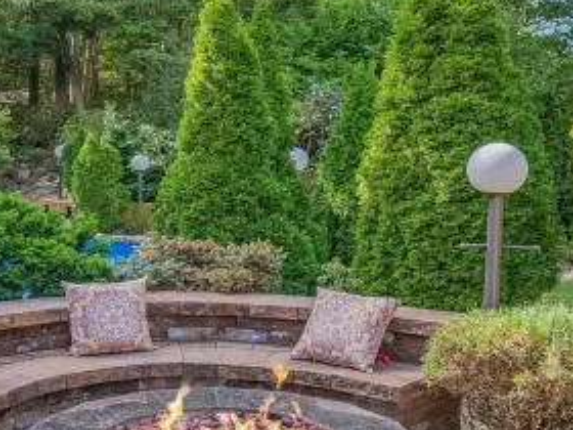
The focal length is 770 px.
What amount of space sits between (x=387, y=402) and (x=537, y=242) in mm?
2774

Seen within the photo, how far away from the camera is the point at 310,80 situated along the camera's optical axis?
15.1m

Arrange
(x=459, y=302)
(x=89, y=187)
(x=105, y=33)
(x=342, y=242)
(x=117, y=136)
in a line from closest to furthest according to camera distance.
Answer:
(x=459, y=302) → (x=342, y=242) → (x=89, y=187) → (x=117, y=136) → (x=105, y=33)

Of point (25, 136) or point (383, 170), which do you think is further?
point (25, 136)

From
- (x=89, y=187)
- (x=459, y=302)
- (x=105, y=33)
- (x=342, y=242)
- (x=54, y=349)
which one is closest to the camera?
(x=54, y=349)

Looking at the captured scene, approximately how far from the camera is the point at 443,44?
6278mm

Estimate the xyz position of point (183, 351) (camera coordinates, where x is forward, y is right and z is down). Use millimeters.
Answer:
(4922, -678, 878)

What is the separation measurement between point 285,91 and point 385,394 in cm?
390

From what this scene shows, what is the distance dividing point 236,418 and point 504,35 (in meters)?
4.05

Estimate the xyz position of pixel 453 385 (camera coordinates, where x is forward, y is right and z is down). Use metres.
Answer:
(4.08, 0.84, 0.88)

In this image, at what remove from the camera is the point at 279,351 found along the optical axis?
5.06 metres

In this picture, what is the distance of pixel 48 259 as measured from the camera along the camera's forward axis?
5.27 metres

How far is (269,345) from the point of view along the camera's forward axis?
5.25 m

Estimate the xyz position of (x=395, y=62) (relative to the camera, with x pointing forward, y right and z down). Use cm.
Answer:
(646, 87, -125)

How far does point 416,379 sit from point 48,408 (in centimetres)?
214

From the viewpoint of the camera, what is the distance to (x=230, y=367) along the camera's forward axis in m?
4.68

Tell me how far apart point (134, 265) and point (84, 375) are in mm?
1516

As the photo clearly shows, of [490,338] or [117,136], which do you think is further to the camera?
[117,136]

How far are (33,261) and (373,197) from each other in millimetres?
2812

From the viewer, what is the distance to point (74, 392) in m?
4.51

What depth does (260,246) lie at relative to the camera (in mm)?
6074

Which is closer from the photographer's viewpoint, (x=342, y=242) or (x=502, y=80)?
(x=502, y=80)

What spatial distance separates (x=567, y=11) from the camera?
1671 cm
